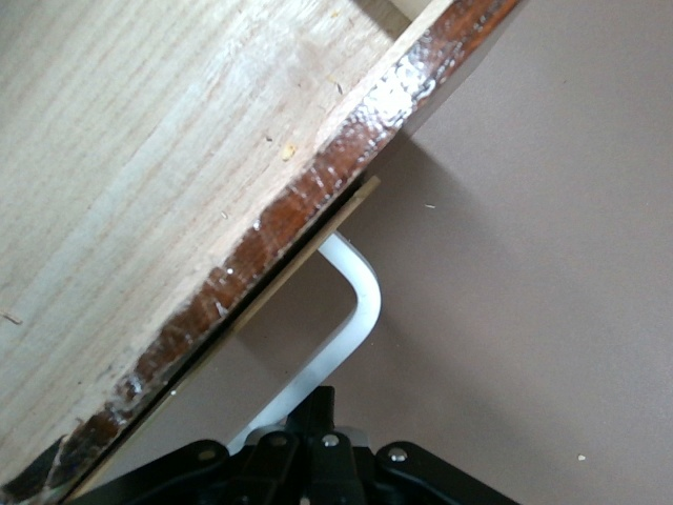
Input: How far is the spot at column 31, row 93 from where the picture was taken? I need it in mm. Return JSON.
Output: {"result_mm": 161}
Input: Find the distance between the spot at column 519, row 305 and the camera. I need it in mm. Return JSON.
Output: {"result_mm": 256}
Input: At what distance from the camera does the spot at column 144, row 318 appear? I need it in mm. Return JSON.
Output: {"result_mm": 164}
Input: If you measured from the camera, how much farther would the spot at column 598, row 60 be than the spot at column 263, row 243? I need it in mm. Return JSON.
Output: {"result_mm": 146}
